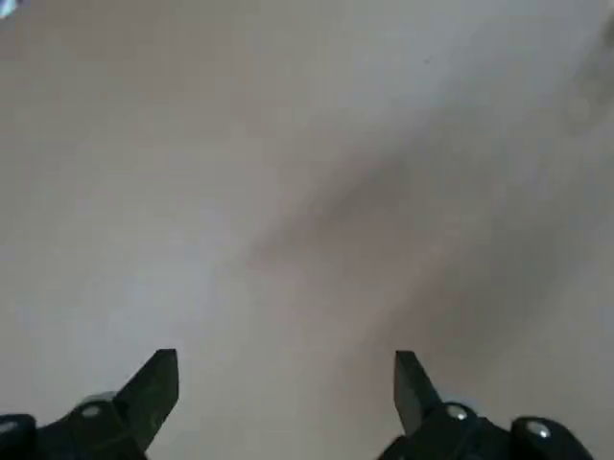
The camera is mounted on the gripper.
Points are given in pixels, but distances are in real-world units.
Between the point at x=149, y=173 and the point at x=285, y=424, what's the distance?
0.299 metres
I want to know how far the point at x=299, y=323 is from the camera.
0.394 metres
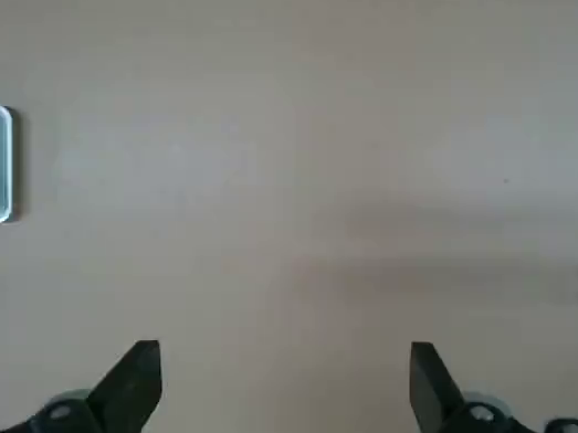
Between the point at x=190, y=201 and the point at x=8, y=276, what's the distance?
0.261 metres
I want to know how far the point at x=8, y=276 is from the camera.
0.585 metres
